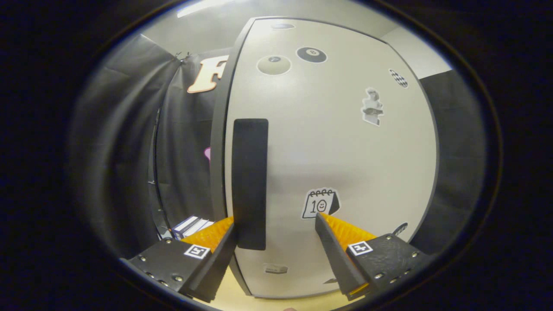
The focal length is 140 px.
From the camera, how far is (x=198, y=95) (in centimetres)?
57.7

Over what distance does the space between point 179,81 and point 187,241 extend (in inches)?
37.67

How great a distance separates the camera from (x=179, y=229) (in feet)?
1.059

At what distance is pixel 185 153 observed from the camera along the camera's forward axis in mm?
597

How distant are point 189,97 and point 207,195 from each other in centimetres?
60.2

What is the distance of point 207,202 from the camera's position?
24.30 inches

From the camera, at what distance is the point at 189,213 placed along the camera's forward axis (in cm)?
61.1

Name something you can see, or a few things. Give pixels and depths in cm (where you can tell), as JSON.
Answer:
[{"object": "pale flat cabinet door", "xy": [337, 142]}, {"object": "calendar sticker", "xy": [319, 202]}, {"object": "small white-and-blue box", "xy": [190, 226], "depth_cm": 36.7}, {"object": "tall black rectangular handle", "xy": [250, 181]}]

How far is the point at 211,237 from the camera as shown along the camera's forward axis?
89mm

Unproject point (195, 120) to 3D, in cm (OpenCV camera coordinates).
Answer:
(-42.0, -23.4, 59.0)

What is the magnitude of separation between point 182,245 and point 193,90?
81.7 cm

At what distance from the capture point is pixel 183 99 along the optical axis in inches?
22.49

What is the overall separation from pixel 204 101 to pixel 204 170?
39.9cm

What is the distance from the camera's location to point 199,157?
0.604m

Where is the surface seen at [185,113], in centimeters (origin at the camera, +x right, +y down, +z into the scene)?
(-49.1, -28.3, 58.1)
